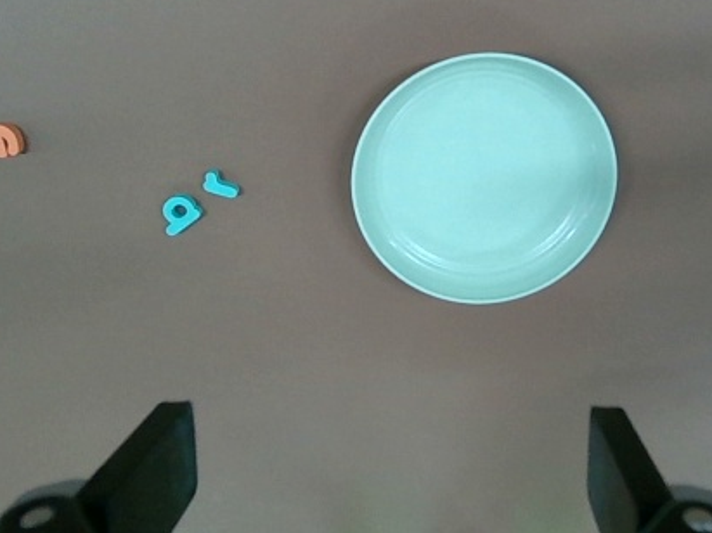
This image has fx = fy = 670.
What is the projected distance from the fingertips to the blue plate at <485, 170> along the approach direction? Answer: about 35.9 centimeters
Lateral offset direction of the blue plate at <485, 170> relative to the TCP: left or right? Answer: right
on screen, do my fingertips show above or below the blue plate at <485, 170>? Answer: below
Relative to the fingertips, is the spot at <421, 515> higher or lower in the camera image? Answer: lower
